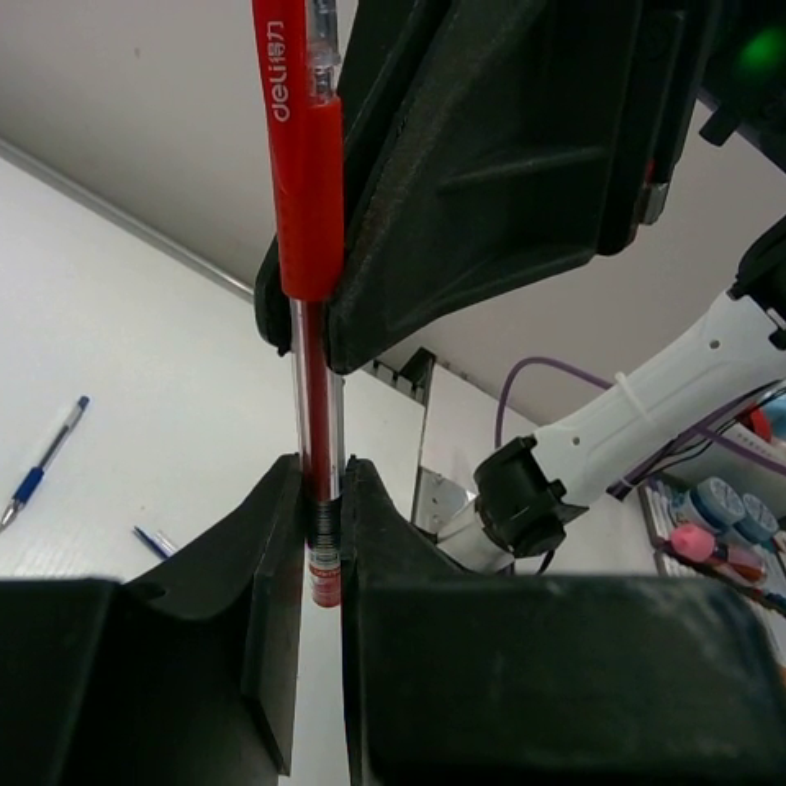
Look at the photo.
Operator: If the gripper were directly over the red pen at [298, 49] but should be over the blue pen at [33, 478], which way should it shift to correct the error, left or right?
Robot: Left
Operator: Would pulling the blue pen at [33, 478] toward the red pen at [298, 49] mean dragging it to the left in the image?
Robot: No
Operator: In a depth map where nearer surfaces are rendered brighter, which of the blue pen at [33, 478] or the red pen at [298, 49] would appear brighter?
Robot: The red pen
